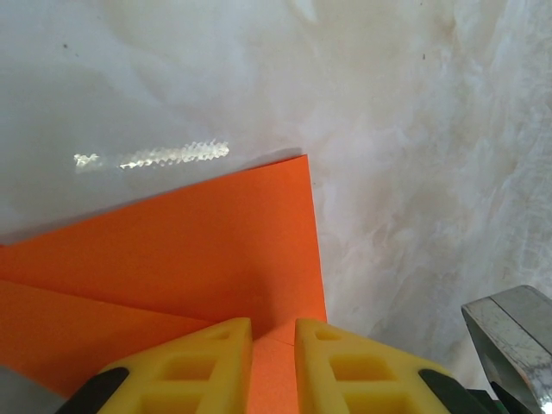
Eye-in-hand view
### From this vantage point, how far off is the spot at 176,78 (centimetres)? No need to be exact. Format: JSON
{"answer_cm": 7}

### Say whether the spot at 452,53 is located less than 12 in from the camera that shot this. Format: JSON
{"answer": true}

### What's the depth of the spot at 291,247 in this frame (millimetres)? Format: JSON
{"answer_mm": 100}

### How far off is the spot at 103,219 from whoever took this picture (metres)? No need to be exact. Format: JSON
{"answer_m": 0.07}

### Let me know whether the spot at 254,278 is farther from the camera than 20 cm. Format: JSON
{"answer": false}

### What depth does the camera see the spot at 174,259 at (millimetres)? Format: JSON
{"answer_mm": 77}

